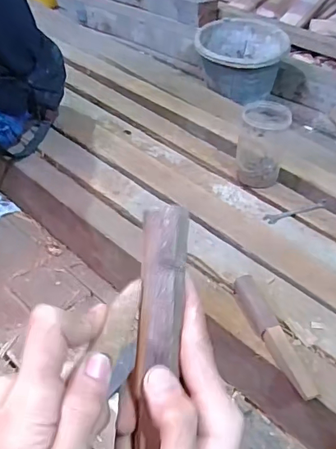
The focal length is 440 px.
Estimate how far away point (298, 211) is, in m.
0.901
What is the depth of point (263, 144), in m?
0.879
